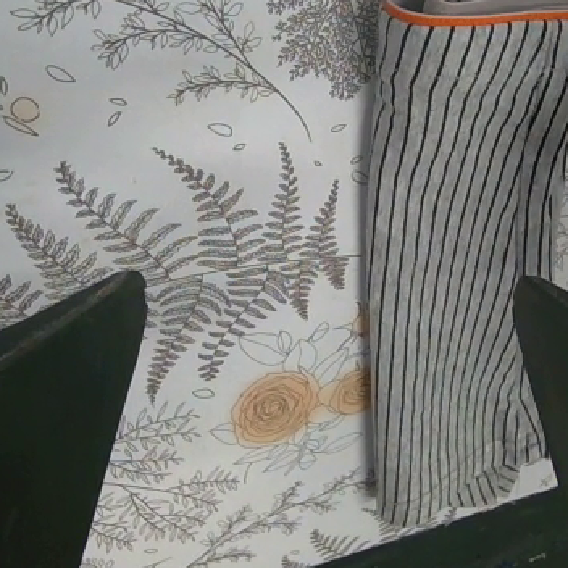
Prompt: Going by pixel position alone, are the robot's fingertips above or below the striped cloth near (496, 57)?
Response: Below.

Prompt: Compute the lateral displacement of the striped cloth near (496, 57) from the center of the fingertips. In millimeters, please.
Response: Right 52 millimeters.

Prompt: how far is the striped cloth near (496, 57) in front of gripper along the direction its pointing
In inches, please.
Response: 3.4 inches.

